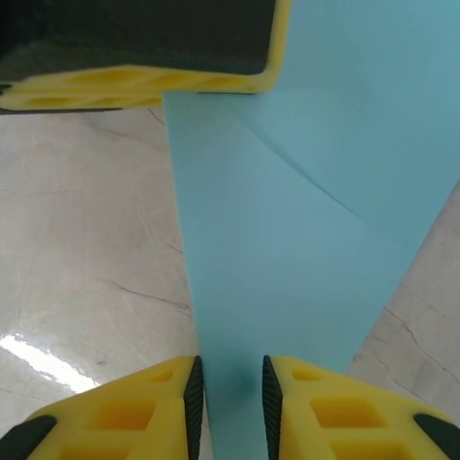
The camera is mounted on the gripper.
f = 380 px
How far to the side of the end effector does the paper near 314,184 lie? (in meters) right 0.026 meters
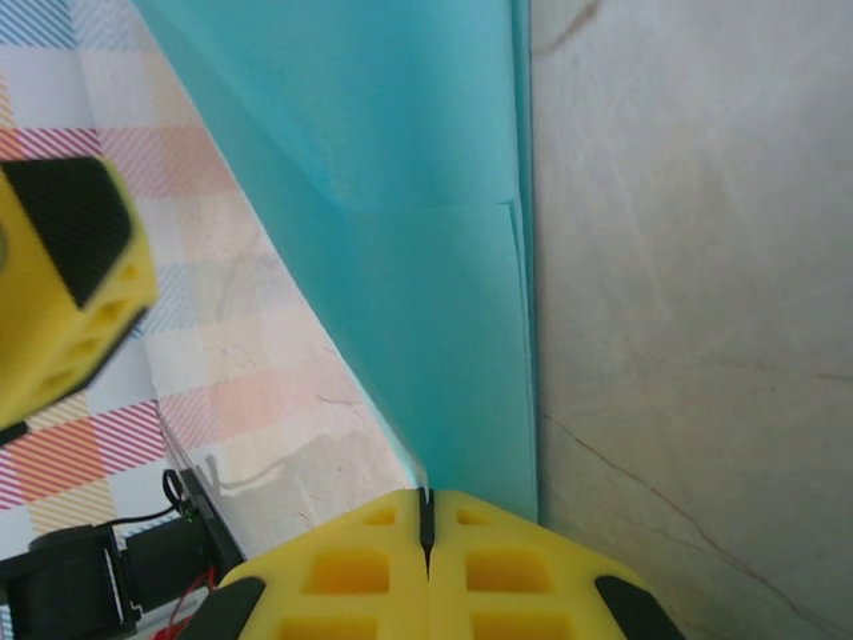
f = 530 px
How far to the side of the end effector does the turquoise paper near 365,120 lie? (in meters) left 0.012 meters
